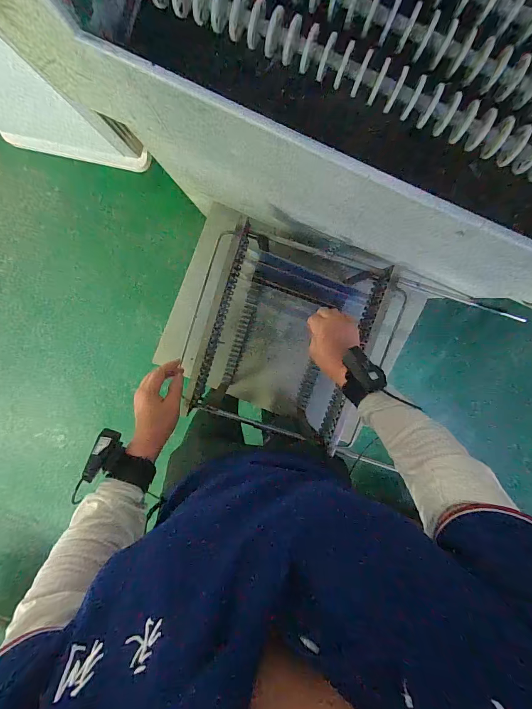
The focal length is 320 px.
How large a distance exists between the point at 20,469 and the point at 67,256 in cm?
95.0

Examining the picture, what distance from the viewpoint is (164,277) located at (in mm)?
1353

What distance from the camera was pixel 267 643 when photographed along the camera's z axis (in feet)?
0.634

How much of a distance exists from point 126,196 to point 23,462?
1.220m

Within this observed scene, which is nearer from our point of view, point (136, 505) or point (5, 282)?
point (136, 505)

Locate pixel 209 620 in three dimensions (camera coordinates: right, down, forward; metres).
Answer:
(-0.036, 0.171, 0.208)

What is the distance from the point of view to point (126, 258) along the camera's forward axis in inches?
53.34

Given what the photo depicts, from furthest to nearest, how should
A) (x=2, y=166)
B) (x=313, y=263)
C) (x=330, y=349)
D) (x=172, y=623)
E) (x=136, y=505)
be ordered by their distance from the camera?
1. (x=2, y=166)
2. (x=313, y=263)
3. (x=330, y=349)
4. (x=136, y=505)
5. (x=172, y=623)

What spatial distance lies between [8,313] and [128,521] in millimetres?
1337

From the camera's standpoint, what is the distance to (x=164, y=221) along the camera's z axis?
1.298 m

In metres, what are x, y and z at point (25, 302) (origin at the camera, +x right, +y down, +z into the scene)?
(-0.996, -0.216, 1.341)

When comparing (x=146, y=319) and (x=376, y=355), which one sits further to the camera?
(x=146, y=319)

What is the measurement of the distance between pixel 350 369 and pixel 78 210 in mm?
1332

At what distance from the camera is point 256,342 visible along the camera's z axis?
85.4 cm

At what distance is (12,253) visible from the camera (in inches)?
51.72

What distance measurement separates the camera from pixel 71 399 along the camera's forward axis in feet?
4.754

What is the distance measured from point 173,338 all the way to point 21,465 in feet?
3.713

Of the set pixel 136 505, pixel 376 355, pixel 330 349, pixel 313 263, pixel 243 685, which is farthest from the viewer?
pixel 313 263

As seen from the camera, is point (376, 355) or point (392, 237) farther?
point (376, 355)

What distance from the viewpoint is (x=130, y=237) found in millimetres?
1326

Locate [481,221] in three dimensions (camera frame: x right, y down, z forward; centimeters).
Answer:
(23.2, -14.3, 34.8)

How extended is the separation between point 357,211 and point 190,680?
62.1 cm

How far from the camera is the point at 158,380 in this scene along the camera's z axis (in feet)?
1.707
